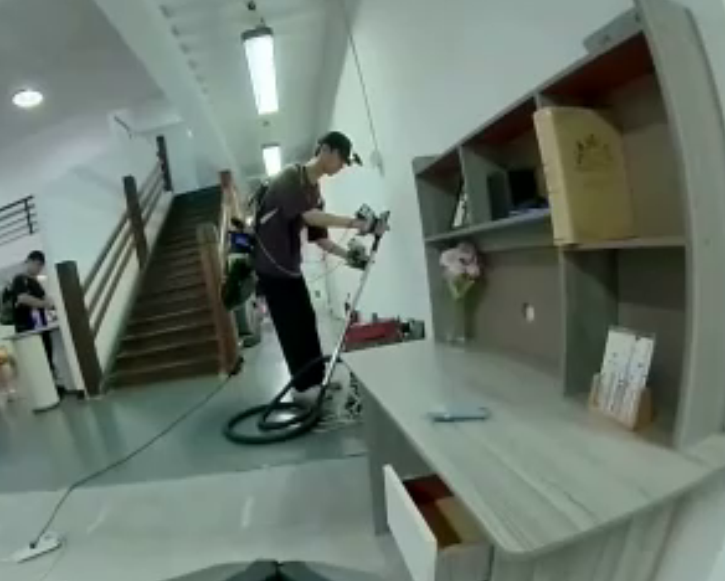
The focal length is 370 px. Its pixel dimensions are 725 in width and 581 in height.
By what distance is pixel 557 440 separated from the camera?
1.687ft

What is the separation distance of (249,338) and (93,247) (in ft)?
6.380

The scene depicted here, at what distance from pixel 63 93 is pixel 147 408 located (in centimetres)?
311.5

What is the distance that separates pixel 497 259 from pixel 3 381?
4.926 meters

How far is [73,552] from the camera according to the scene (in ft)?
3.496

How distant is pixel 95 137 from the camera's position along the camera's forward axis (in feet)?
10.884

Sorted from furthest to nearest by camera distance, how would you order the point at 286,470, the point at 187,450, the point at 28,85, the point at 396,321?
the point at 28,85 → the point at 396,321 → the point at 187,450 → the point at 286,470

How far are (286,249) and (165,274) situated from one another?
245.8cm

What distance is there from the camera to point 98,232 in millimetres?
3414

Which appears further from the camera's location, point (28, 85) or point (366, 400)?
point (28, 85)

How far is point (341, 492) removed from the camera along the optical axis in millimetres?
1351

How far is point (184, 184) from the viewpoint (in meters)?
4.308

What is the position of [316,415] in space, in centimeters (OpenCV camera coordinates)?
(-21.3, 60.9, 175.4)

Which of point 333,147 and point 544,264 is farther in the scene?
point 333,147

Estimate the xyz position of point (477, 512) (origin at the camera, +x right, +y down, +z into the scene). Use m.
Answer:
(0.139, 0.237, 0.371)

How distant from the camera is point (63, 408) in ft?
8.175

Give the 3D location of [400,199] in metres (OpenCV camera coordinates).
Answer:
(0.201, -0.466, 1.999)

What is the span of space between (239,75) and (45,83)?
1769 mm

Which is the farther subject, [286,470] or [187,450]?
[187,450]

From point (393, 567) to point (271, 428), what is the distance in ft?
2.883

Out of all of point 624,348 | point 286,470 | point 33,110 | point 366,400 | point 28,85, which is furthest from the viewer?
point 33,110

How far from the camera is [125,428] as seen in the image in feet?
6.184

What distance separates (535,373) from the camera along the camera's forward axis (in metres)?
0.833
